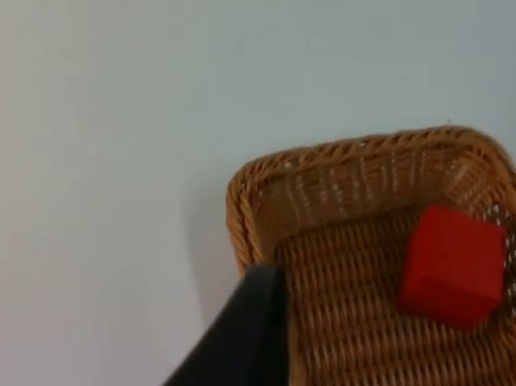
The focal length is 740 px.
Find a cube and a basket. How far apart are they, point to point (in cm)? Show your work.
Cube: at (454, 265), depth ~ 43.2 cm
Basket: at (351, 154), depth ~ 47.4 cm
Offset across the image ~ 8.4 cm
Depth offset = 47.4 - 43.2 = 4.2 cm
Straight-line distance = sqrt(offset across the image**2 + depth offset**2) = sqrt(8.4**2 + 4.2**2) = 9.4 cm
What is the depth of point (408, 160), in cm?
49.4
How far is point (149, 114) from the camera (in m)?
0.559
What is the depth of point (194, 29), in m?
0.617
